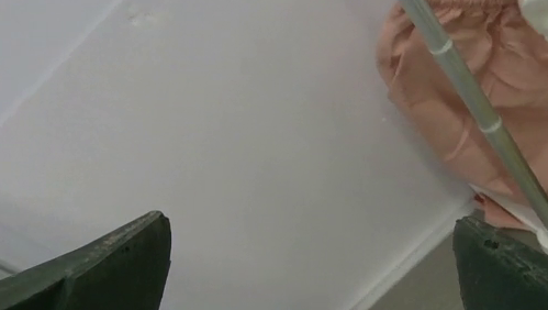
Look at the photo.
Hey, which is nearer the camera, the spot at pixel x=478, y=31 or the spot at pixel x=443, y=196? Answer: The spot at pixel x=478, y=31.
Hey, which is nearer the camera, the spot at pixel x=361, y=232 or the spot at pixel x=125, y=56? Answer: The spot at pixel x=125, y=56.
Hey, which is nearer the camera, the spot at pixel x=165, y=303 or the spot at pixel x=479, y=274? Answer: The spot at pixel x=479, y=274.
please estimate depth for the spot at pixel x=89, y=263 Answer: Around 10.4 centimeters.
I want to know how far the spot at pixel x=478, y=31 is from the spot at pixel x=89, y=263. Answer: Around 47.3 centimeters.
